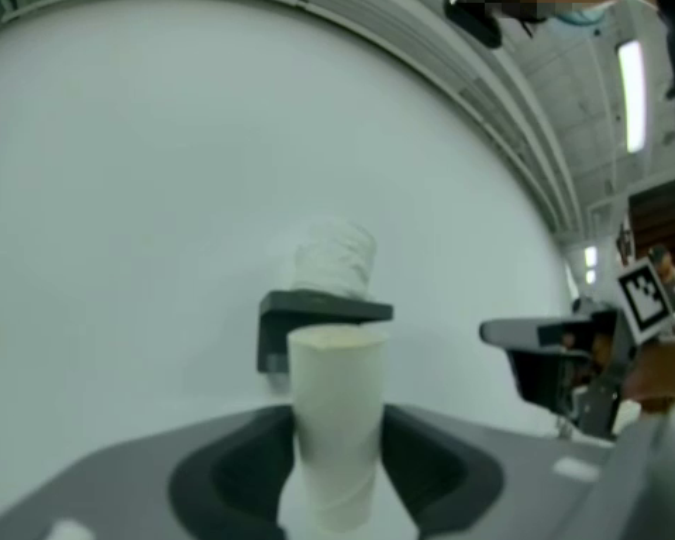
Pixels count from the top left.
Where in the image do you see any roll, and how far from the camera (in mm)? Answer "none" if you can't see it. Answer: column 337, row 254, 258 millimeters
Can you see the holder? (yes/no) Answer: Yes.
